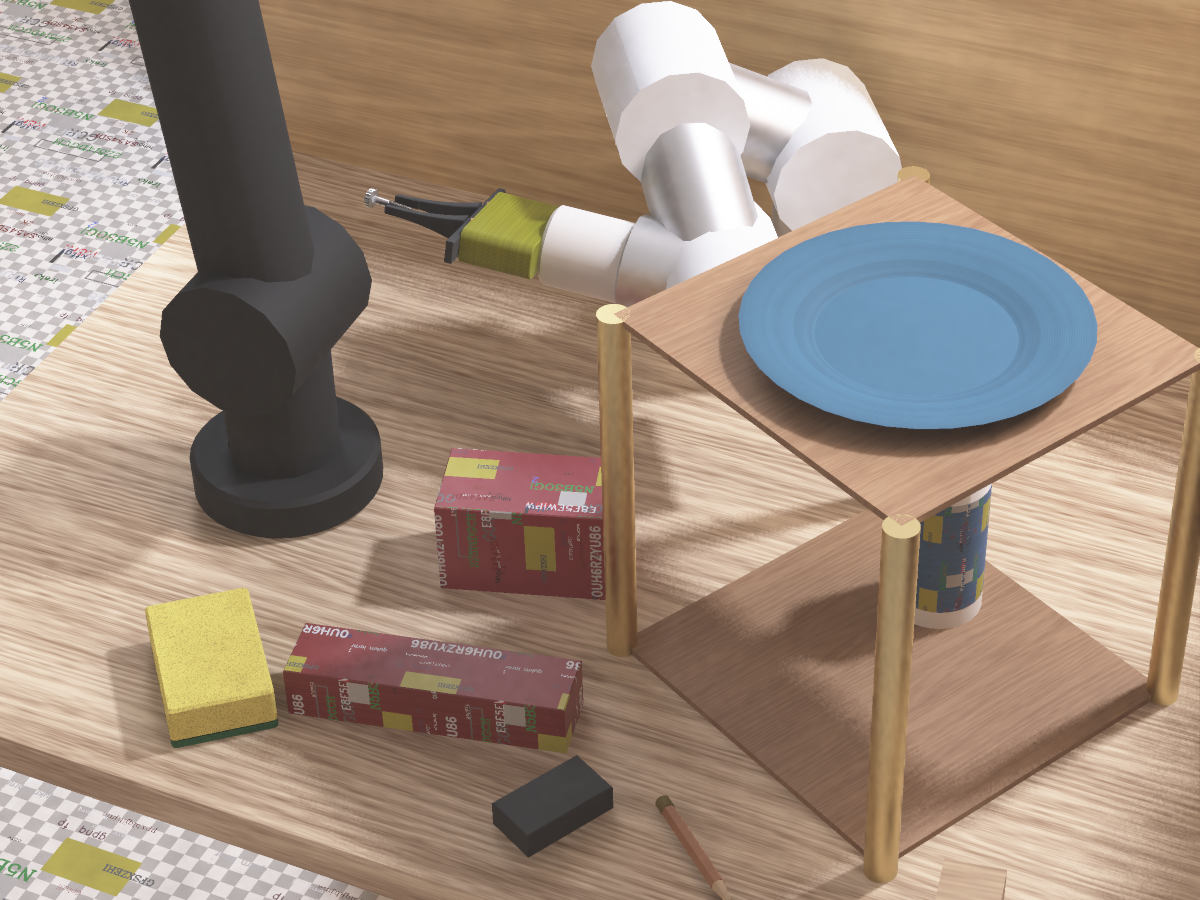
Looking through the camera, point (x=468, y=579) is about 1.84 meters away.
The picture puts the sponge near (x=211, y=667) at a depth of 1.74 meters.
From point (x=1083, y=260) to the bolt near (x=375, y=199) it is 0.56 meters.
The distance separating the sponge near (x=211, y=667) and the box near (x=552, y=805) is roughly 0.26 meters.
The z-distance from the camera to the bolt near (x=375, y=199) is 1.92 meters.
